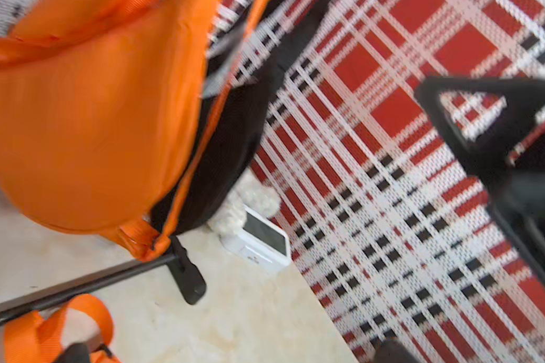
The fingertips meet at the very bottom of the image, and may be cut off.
**Question:** From the fingertips, how far forward (along the gripper axis) is the orange bag located at (93, 110) in centimetres? Round it. Write numbers in words.
**Answer:** twenty-two centimetres

**Question:** I need to line up with the orange bag located at (93, 110). How far sideways in centimetres? Round it. Write numbers in words.
**Answer:** twelve centimetres left

